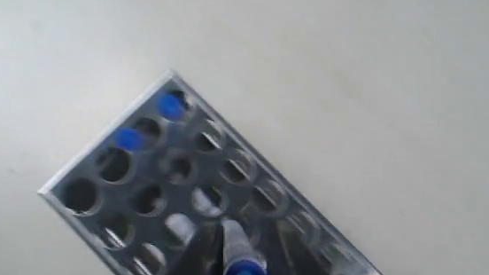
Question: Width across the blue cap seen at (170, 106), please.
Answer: 1.8cm

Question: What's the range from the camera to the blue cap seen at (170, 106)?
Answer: 26.7cm

